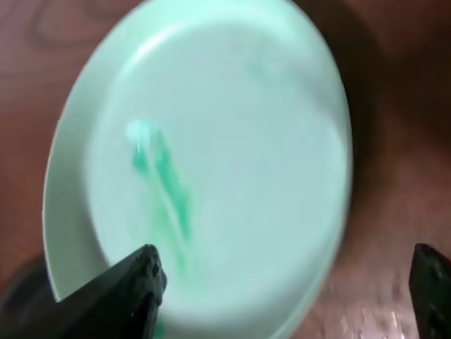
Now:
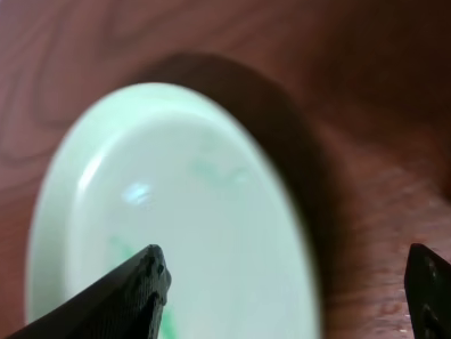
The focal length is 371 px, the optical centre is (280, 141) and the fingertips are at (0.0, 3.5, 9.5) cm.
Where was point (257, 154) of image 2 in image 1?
[320, 56]
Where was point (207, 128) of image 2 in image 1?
[265, 34]
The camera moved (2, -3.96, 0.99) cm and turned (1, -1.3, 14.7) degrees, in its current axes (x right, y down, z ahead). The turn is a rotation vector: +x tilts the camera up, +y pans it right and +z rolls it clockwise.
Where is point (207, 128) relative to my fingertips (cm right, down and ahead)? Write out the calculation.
Match in image 1: (265, 34)
Lens distortion: small
With the camera's turn undone = (265, 34) rotated by (-1, 1.3, -14.7) degrees = (248, 47)
Shift in y = 47 − 128 = -81 px
Pixels from centre = 47 − 141 = -94 px
Depth = (focal length × move down − pixels from centre × move ahead) ÷ shift = (371 × (-3.96) − (-94) × 0.99) ÷ (-81) = (-1469.16 − (-93.06)) ÷ (-81) = -1376.1 ÷ (-81) = 17.0 cm
Right of the camera = (x − centre x) × depth ÷ focal length = (207 − 280) × 17.0 ÷ 371 = -3.3 cm
Down from the camera = (y − centre y) × depth ÷ focal length = (128 − 141) × 17.0 ÷ 371 = -0.6 cm
From the fingertips = (right, down, depth) − fingertips = (-3.3, -0.6, 17.0) − (0.0, 3.5, 9.5) = (-3.3, -4.1, 7.5) cm
Between the fingers? no
